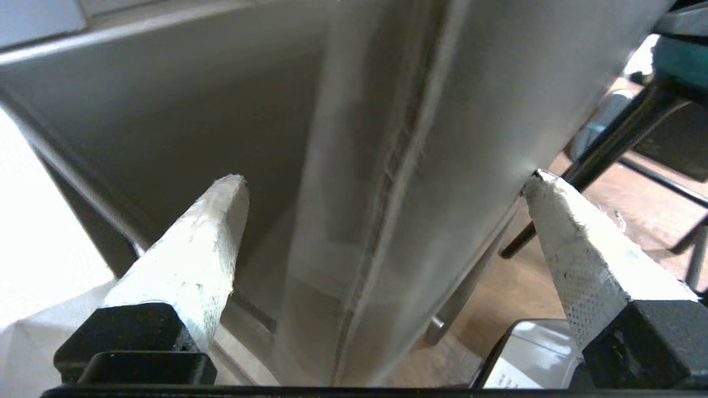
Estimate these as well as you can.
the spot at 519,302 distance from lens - 88.7 centimetres
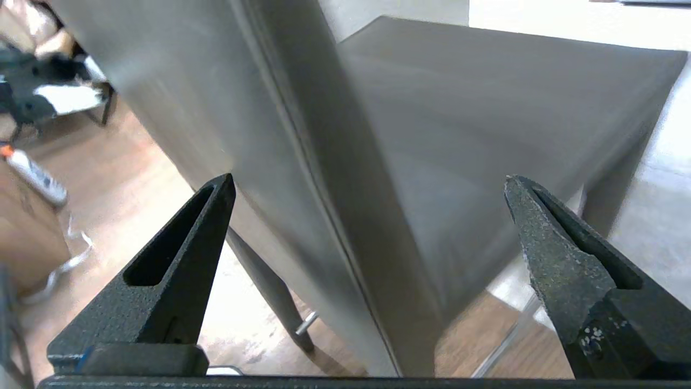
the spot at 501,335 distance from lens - 70.4 centimetres
